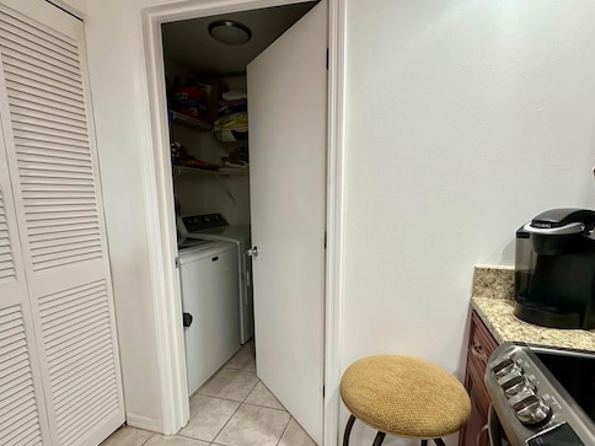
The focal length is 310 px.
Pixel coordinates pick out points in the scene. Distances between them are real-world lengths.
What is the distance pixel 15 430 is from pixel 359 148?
5.63ft

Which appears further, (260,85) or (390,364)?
(260,85)

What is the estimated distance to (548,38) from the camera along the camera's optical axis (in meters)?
1.02

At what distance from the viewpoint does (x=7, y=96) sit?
124cm

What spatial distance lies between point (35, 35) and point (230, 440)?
6.58ft

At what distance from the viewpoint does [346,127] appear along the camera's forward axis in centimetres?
121

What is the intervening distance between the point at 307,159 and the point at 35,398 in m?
1.51

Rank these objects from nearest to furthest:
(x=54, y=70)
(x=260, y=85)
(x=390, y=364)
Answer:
(x=390, y=364) → (x=54, y=70) → (x=260, y=85)

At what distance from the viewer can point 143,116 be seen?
1.48m

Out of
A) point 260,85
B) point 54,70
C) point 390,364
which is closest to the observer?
point 390,364

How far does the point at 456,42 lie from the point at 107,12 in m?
1.47

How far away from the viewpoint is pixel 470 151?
1.10m

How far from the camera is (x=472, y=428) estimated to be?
95 cm

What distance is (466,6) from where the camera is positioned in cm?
108

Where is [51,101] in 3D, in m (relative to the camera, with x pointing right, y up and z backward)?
(-1.01, 0.49, -1.40)

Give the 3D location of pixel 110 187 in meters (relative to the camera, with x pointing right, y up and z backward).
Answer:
(-0.90, 0.16, -1.57)

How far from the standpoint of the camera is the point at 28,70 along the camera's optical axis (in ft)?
4.31

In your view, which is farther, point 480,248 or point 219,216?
point 219,216

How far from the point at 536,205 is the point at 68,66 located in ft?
6.51

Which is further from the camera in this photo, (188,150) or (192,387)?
(188,150)

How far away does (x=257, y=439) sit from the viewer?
61.0 inches

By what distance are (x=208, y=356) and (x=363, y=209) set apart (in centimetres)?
155

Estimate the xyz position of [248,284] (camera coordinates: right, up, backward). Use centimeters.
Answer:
(-39, -52, -252)
